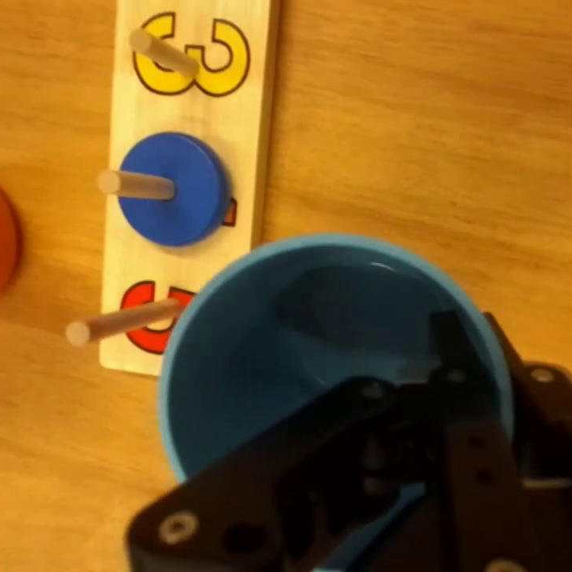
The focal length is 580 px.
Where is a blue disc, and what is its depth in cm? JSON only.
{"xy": [175, 221], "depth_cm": 19.8}
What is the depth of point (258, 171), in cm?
20.5
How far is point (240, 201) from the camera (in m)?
0.205
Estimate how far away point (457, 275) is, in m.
0.207
